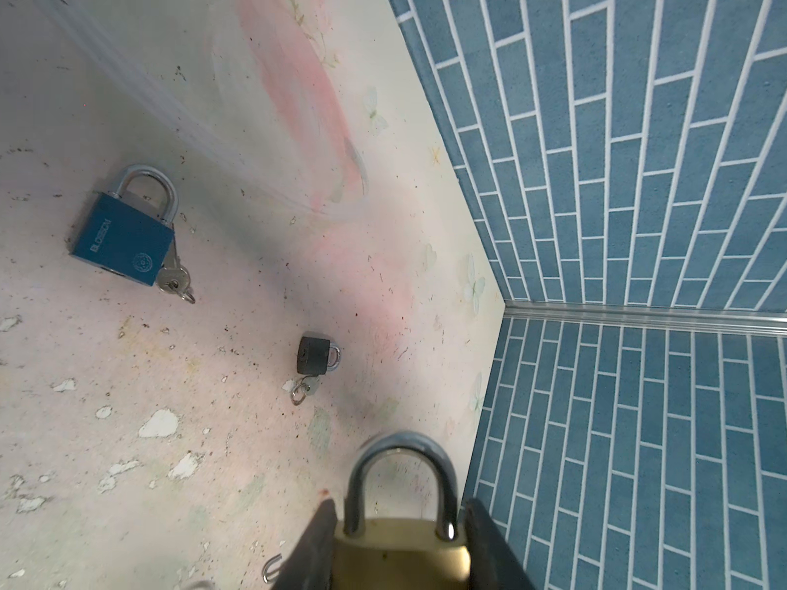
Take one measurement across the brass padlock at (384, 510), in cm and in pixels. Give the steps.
True size ≈ 2.9 cm
Edges: (344, 510), (457, 510)
Size in pixels = 457 − 344 = 113 px
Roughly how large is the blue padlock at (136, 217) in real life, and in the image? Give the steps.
True size ≈ 6.2 cm
Edges: (111, 271), (158, 170)
Size in pixels = √((158 − 111)² + (271 − 170)²) = 111 px
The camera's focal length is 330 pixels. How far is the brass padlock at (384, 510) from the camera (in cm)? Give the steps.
Distance = focal length × true size / size in pixels = 330 × 2.9 / 113 = 8.5 cm
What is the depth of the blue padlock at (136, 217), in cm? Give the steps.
Distance = focal length × true size / size in pixels = 330 × 6.2 / 111 = 18.4 cm
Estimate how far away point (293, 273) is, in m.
0.294
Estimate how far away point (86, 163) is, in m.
0.178
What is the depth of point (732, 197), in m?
0.463
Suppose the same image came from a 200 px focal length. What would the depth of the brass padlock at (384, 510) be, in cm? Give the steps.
Distance = focal length × true size / size in pixels = 200 × 2.9 / 113 = 5.1 cm
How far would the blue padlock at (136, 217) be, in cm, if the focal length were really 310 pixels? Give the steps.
Distance = focal length × true size / size in pixels = 310 × 6.2 / 111 = 17.3 cm
